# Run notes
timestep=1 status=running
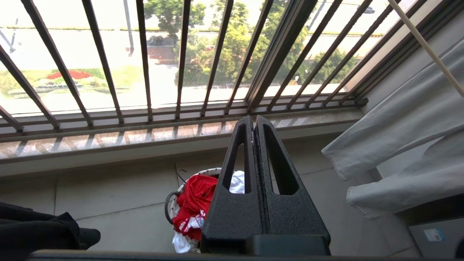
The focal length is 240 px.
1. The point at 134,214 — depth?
About 1.28 m from the camera.
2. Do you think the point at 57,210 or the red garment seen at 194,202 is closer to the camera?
I'd say the red garment seen at 194,202.
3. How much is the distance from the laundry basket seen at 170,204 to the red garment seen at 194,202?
Around 0.13 m, point to point.
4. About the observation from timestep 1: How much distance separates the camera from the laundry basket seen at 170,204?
The laundry basket seen at 170,204 sits about 1.01 m away.
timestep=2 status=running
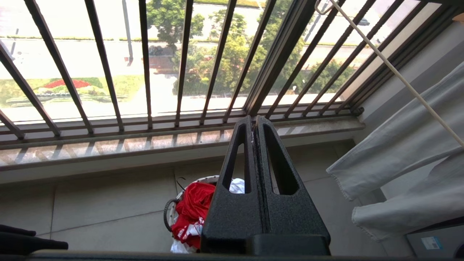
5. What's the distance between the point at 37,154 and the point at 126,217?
Around 0.52 m.
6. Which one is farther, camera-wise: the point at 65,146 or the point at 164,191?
I think the point at 164,191.
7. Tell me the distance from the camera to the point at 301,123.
That's 1.53 m.
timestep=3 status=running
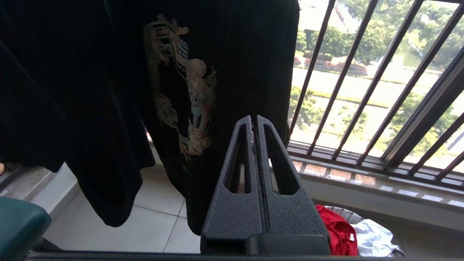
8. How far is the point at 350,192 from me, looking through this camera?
It's 1.27 m away.
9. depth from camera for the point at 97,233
That's 1.26 m.
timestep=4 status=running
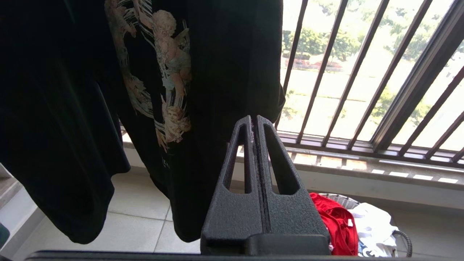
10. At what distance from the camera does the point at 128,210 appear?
Its depth is about 1.30 m.
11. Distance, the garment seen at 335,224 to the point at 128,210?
Somewhere around 1.06 m.
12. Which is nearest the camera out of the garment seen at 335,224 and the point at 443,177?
the garment seen at 335,224
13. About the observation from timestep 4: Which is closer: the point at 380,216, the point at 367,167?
It looks like the point at 380,216 is nearer.
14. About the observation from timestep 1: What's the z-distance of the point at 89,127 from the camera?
It's roughly 1.09 m from the lens.
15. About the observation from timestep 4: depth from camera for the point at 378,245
Approximately 0.80 m.
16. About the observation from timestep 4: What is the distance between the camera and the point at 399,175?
It's 1.17 m away.
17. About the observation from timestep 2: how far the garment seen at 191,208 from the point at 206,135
0.46 m or so.
